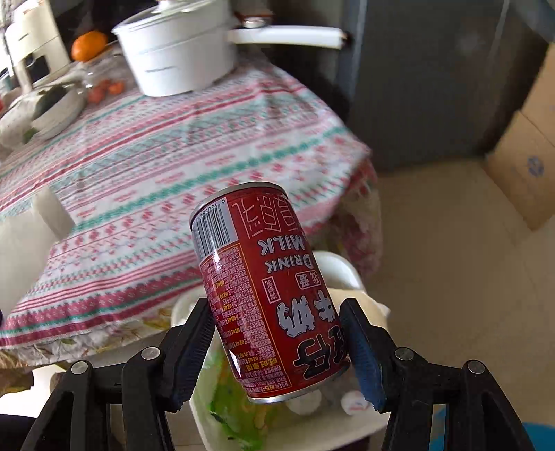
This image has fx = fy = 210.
Which is nearer to the camera, would you say: the point at (120,64) or the point at (202,345)?
the point at (202,345)
What's nearer the camera in this picture, the point at (380,342) or the point at (222,27)?
the point at (380,342)
In terms of distance to the camera, which is greater: the point at (254,358) or the point at (356,130)?
the point at (356,130)
Let me know the depth of the point at (462,269). (in millimeters)
~498 mm
From the point at (202,345), how far is the point at (254,358)? (in millimeters)
~22 mm
Kindly provide the distance between the point at (222,27) and the point at (356,130). (in millimeters)
~343 mm
The point at (462,269) is how far from the point at (120,64)? (in millimeters)
~957 mm
